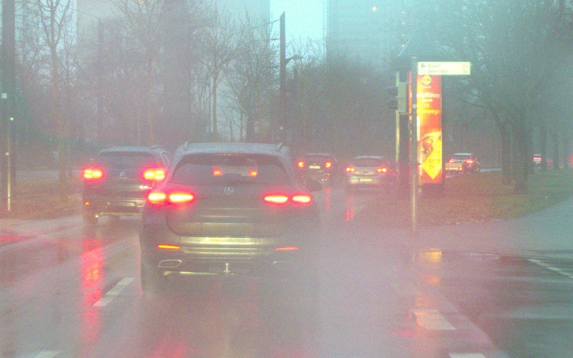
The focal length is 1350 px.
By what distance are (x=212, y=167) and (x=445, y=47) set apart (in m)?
13.8

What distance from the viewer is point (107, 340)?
1284 cm

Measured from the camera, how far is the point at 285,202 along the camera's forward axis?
42.9 feet

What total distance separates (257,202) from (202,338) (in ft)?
4.56

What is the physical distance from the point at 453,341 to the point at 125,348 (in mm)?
14073

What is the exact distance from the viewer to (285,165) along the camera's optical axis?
42.7 feet

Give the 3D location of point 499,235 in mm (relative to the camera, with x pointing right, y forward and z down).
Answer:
(4088, 26095, 1076)

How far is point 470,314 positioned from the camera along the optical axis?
2607 centimetres

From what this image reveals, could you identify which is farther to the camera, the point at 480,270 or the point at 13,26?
the point at 13,26

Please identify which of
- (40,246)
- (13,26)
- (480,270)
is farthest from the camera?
(13,26)

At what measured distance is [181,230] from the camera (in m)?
13.1

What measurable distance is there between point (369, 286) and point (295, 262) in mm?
747

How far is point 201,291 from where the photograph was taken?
13.0 meters

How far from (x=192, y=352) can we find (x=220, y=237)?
1.13m

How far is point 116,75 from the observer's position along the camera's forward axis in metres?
12.9

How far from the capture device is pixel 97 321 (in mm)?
12923

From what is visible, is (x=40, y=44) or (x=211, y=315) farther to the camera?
(x=40, y=44)

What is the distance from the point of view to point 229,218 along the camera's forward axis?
1303 cm

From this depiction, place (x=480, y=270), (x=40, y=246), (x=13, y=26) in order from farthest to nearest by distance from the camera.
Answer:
(x=13, y=26)
(x=480, y=270)
(x=40, y=246)

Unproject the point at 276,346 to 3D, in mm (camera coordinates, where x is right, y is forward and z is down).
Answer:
(-96, 12978, 1597)

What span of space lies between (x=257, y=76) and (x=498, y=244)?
13828mm

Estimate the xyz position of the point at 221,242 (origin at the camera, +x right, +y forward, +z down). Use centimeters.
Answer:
(-63, 1308, 60)
